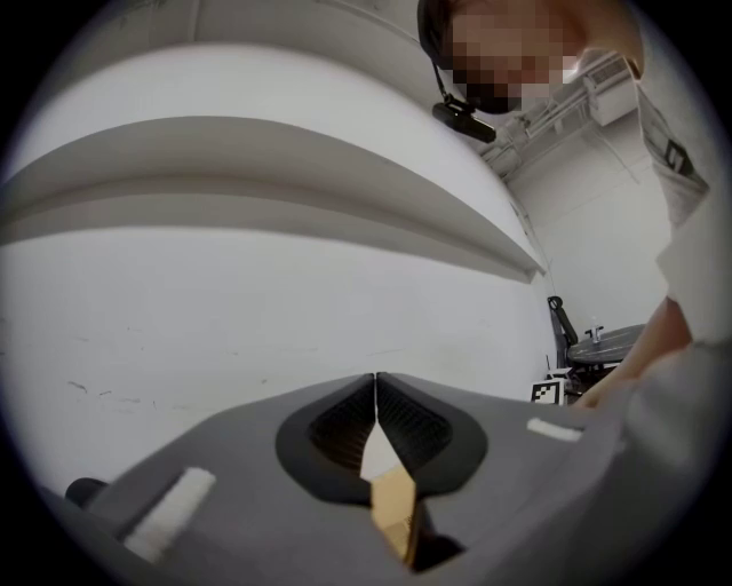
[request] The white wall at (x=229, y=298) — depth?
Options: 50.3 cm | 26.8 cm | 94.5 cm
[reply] 26.8 cm
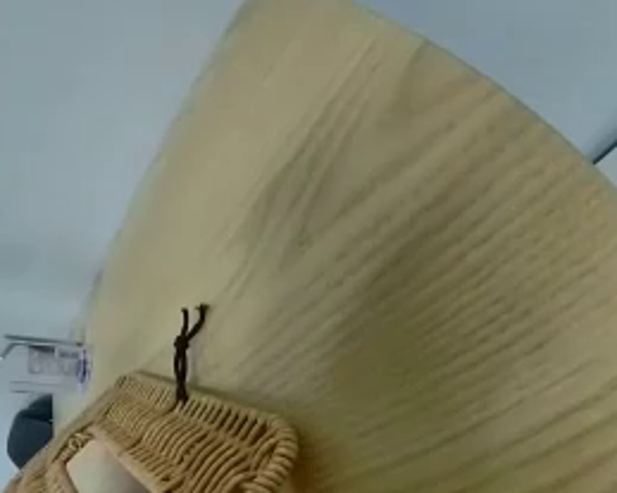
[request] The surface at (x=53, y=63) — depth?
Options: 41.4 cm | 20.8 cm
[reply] 20.8 cm
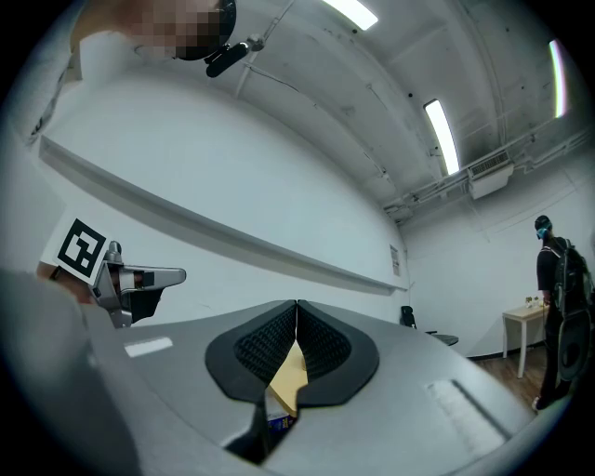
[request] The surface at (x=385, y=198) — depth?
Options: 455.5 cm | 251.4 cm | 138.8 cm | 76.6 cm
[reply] 251.4 cm
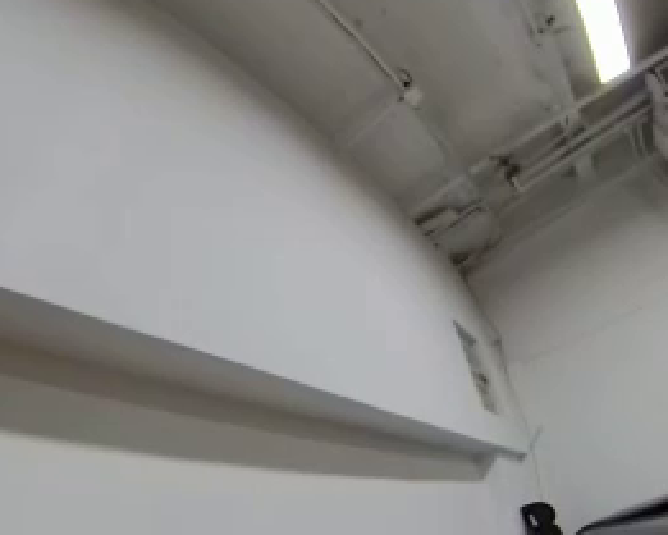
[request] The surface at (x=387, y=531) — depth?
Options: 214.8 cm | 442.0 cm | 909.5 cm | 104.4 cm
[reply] 104.4 cm
